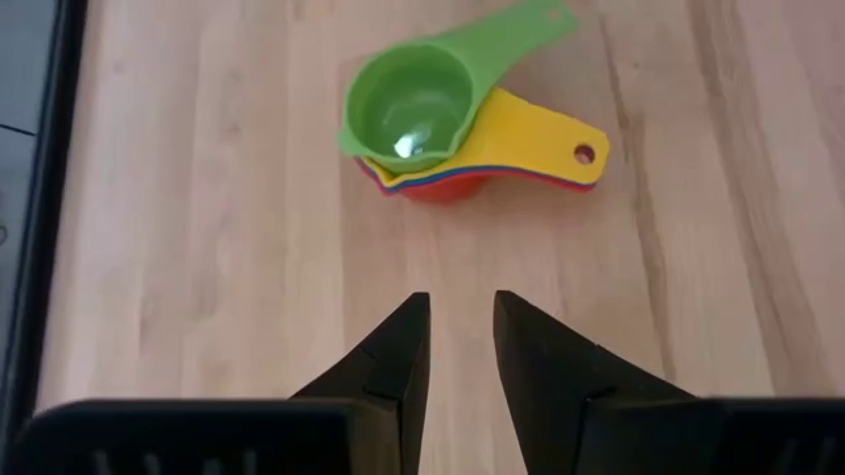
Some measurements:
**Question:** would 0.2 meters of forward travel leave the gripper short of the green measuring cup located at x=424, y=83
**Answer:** no

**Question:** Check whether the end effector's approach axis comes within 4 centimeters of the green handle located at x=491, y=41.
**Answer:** no

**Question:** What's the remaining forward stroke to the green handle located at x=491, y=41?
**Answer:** 0.15 meters more.

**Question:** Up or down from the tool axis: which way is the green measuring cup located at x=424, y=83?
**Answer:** It's up.

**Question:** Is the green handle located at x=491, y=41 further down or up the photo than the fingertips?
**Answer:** In the photo, the green handle located at x=491, y=41 appears further up.

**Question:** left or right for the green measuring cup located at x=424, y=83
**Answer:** That's left.

